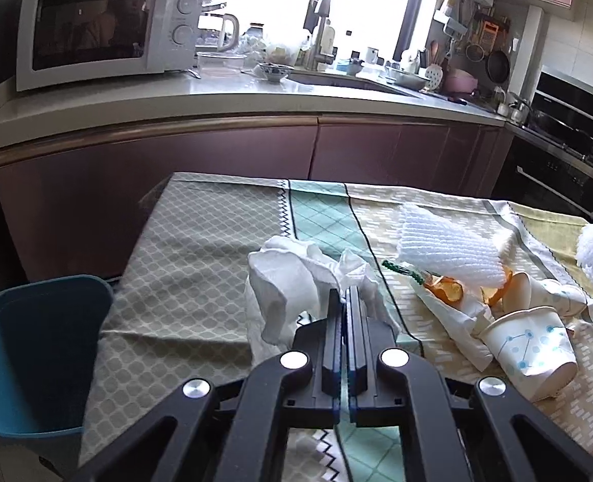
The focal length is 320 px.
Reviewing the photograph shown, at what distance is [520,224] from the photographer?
0.47m

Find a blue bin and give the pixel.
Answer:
(39, 352)

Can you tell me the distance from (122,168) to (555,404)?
0.69 m

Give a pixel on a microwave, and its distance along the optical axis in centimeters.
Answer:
(108, 27), 46.2 centimeters

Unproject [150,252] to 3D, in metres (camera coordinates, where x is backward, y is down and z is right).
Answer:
(-0.284, 0.013, -0.143)

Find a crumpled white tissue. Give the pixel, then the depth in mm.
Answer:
[286, 280], 130 mm

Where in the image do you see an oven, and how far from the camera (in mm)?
(588, 147), 1136 mm

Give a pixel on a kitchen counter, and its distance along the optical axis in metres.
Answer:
[215, 96], 0.533 metres

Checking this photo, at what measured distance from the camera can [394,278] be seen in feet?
1.03

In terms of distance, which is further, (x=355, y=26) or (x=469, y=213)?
(x=355, y=26)

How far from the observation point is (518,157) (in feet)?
4.65

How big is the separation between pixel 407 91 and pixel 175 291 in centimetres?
135.8

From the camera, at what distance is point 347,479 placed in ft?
0.49

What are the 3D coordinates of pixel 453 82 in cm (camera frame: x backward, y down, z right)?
(-161.3, -99.3, 96.7)

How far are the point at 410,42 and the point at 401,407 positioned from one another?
2.07 m

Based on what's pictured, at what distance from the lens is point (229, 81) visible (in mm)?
651

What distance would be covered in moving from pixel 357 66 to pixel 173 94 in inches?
42.38

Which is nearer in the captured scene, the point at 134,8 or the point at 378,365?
the point at 378,365

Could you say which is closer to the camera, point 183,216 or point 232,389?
point 232,389

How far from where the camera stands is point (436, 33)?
57.15 inches

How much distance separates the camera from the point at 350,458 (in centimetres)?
16.3

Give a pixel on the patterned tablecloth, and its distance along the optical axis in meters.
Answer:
(194, 265), 0.285 meters

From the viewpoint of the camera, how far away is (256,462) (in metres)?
0.05
